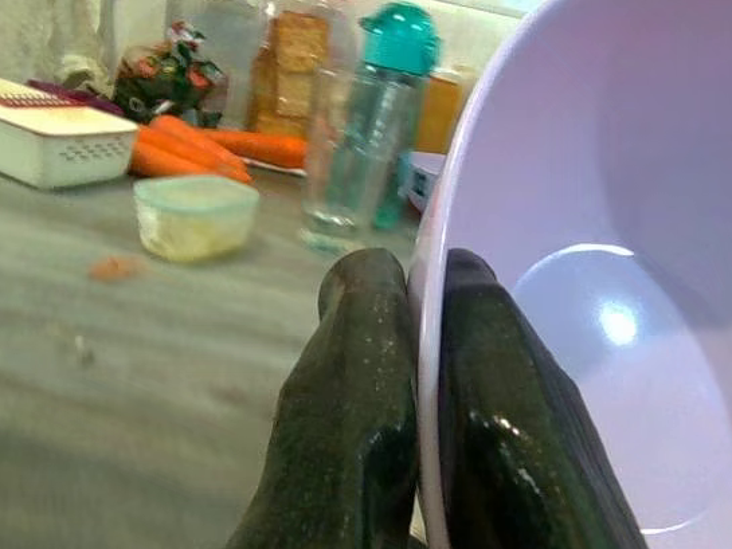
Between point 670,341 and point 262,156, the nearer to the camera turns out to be point 670,341.
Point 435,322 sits 6.7 centimeters from the camera.
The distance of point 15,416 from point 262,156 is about 50.3 centimeters.
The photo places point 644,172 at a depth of 13.1 centimeters.
